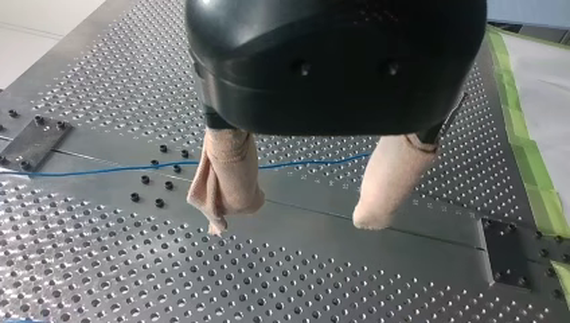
In three-dimensional space, how far apart are the small bolted plate @ column 34, row 137 and point column 23, row 307? (in cm) Leave out the unit.
=> 23.8
Which is farther out, point column 141, row 22 or the small bolted plate @ column 34, row 137?
=> point column 141, row 22
Distance of point column 445, row 197 from camera < 84cm? (yes/no)
=> yes
Which has the lower depth value, point column 30, row 190 or point column 23, row 307?
=> point column 23, row 307
Camera distance of point column 45, row 279? (in cm) Leave out the unit.
=> 41.6
Is the separation between point column 139, row 210 and the camera under 20cm? (yes/no)
=> no
Estimate the real-world distance between point column 30, row 190 and point column 45, row 279. (in cm) Leave out the unit.
=> 12.6
